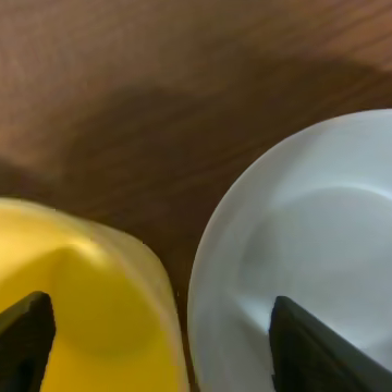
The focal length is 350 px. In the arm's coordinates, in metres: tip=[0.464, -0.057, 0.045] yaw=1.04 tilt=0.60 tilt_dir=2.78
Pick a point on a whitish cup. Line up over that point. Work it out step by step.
Whitish cup: pixel (356, 227)
Where the gripper would land: (171, 299)
Error right in the image ~ 0.075 m
Error up in the image ~ 0.030 m
Image right, in the arm's axes = (cos(yaw), sin(yaw)) = (cos(1.04), sin(1.04)) = (0.506, 0.862)
Image up, in the arm's axes = (-sin(yaw), cos(yaw)) = (-0.862, 0.506)
Move = error right * image right + error up * image up = 0.075 * (0.506, 0.862) + 0.030 * (-0.862, 0.506) = (0.012, 0.080) m
New position = tip + move = (0.464, -0.057) + (0.012, 0.080) = (0.476, 0.023) m
Length of the move = sqrt(0.012**2 + 0.080**2) = 0.081 m
Lined up before the move (within 0.02 m)? 0.081 >= 0.02, so no
